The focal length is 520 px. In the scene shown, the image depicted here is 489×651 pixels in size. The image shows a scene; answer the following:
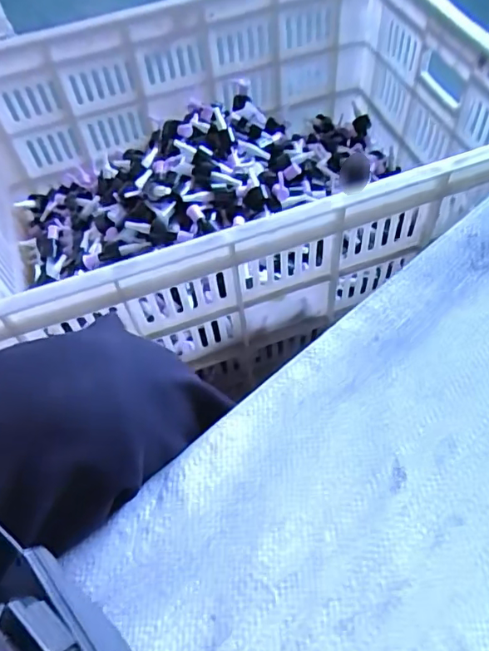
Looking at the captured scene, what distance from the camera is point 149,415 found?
0.313 meters

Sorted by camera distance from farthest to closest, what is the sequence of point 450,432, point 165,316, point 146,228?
1. point 146,228
2. point 165,316
3. point 450,432

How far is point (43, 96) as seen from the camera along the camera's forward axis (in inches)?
31.02

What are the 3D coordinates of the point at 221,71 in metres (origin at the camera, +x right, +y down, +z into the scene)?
(-0.035, -0.399, 0.841)

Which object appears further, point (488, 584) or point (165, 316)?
point (165, 316)

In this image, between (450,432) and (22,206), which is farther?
(22,206)

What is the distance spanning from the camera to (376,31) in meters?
0.803

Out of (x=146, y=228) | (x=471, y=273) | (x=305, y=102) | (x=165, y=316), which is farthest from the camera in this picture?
(x=305, y=102)

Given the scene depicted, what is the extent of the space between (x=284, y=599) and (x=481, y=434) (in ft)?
0.543

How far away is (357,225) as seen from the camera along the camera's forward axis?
1.735ft

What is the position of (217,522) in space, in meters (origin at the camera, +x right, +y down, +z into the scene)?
(-0.017, 0.124, 0.321)

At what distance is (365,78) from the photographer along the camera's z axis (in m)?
0.875

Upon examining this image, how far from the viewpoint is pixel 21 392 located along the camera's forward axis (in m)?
0.303

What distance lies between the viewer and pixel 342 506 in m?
0.317

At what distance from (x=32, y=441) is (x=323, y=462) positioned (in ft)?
0.583

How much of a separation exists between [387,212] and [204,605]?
0.397m

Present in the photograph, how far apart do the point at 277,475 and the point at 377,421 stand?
0.256 ft

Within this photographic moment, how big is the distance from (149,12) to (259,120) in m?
0.204

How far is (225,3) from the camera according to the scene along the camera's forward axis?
2.449 ft

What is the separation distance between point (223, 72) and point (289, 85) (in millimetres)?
117

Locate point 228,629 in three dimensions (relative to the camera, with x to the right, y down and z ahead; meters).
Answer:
(-0.009, 0.170, 0.283)

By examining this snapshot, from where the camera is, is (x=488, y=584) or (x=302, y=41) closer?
(x=488, y=584)

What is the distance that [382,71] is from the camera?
2.753 ft
